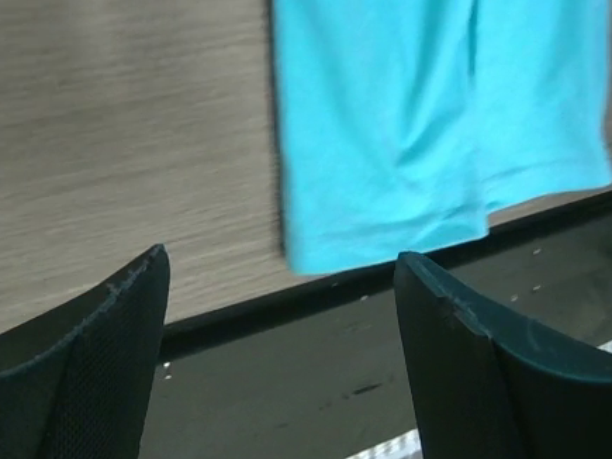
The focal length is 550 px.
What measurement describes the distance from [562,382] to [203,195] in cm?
19.5

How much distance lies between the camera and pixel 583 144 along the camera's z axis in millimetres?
308

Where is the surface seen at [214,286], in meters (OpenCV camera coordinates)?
(-0.043, 0.026, 0.260)

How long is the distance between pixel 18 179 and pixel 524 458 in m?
0.20

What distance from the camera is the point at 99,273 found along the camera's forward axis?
234 mm

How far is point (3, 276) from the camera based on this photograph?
8.57 inches

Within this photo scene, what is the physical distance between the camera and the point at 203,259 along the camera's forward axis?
25.2 cm

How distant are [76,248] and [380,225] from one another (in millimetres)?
140

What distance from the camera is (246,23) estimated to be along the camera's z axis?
220 mm

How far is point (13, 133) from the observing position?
200 mm

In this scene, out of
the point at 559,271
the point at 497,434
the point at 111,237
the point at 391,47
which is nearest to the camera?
the point at 497,434

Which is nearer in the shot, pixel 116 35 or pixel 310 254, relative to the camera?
pixel 116 35

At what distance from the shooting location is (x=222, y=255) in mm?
255

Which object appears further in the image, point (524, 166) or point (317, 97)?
point (524, 166)

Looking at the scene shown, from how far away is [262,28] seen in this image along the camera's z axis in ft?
0.74

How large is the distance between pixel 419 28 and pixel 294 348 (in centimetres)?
17.0

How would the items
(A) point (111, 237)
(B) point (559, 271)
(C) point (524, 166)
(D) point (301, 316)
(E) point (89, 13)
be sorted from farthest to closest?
(B) point (559, 271) → (C) point (524, 166) → (D) point (301, 316) → (A) point (111, 237) → (E) point (89, 13)

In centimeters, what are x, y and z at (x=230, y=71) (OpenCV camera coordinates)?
(-3.1, -6.6, 22.5)

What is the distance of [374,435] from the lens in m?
0.34

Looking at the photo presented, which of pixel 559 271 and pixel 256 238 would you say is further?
pixel 559 271

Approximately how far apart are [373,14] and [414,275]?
0.15m

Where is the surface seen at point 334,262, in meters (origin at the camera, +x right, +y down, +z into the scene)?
(0.013, 0.015, 0.264)

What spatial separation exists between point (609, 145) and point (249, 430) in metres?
0.27
